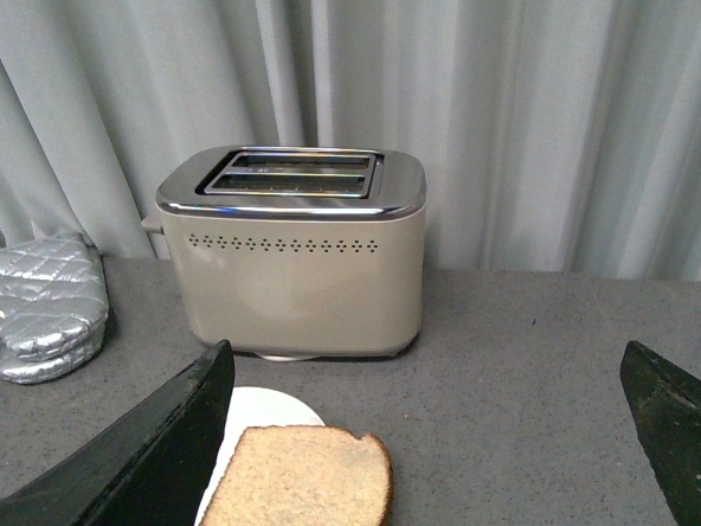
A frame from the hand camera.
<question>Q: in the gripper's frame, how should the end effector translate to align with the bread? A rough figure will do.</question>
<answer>2 inches to the left, 10 inches down</answer>
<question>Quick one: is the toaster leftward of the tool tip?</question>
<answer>Yes</answer>
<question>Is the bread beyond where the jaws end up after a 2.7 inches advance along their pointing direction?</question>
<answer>Yes</answer>
